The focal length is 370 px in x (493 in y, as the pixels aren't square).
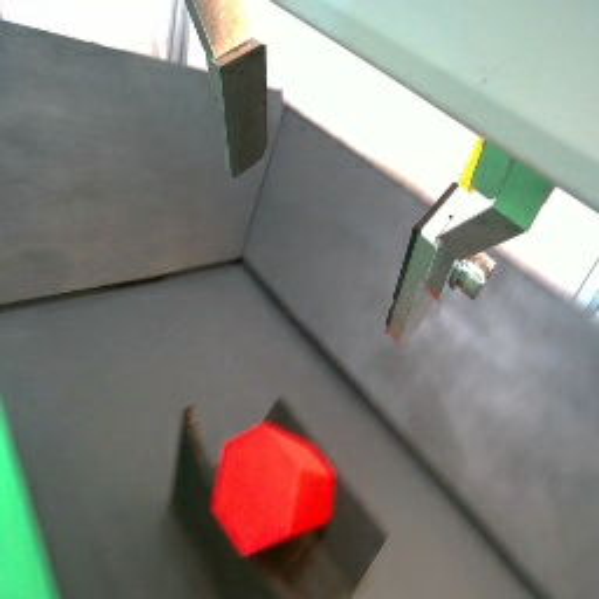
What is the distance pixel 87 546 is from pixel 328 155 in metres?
0.456

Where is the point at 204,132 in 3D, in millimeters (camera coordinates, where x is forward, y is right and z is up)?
(495, -119, 173)

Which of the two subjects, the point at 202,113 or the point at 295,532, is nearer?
the point at 295,532

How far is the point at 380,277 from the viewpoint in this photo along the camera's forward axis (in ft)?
1.480

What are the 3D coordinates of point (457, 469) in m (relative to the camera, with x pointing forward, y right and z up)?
(0.359, 0.163, -0.124)

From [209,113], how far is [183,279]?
180 millimetres

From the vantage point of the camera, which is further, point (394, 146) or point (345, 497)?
point (394, 146)

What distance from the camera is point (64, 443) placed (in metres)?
0.272

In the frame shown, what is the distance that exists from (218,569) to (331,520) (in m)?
0.090

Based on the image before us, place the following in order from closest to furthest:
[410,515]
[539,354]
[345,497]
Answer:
[345,497] < [410,515] < [539,354]

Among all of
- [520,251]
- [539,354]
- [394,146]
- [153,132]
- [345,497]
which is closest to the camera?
[345,497]

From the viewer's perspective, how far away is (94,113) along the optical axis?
39.9cm

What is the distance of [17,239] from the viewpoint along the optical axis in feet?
1.120

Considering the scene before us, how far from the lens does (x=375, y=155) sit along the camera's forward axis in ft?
1.977

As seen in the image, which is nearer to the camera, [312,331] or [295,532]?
[295,532]

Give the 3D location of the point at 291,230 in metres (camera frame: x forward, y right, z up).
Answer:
(0.513, -0.002, 0.075)

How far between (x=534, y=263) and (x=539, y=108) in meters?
0.502

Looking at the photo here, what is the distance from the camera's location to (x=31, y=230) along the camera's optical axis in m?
0.350

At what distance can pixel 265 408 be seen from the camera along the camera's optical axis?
0.361 m

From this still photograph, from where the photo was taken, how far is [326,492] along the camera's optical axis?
0.835ft

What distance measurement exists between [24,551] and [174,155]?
36.6 centimetres

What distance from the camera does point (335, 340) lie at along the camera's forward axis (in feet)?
1.437
